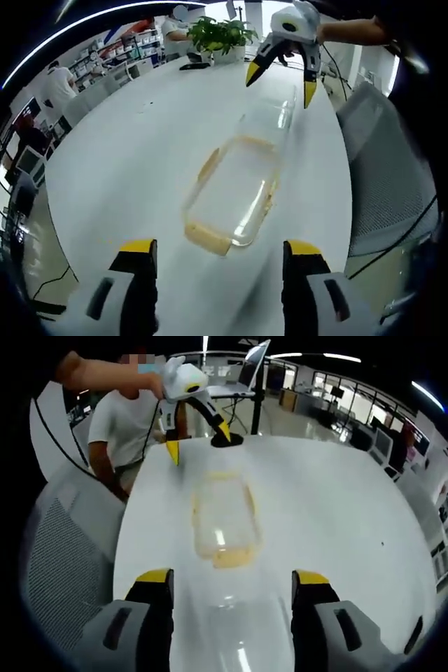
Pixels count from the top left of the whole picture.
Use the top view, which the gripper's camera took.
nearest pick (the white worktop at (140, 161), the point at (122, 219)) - The point at (122, 219).
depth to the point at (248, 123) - 312 millimeters.
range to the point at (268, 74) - 545 millimeters.
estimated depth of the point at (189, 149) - 276 millimeters.
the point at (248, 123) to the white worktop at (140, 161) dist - 244 millimeters.
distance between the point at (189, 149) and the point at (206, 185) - 89 millimeters.
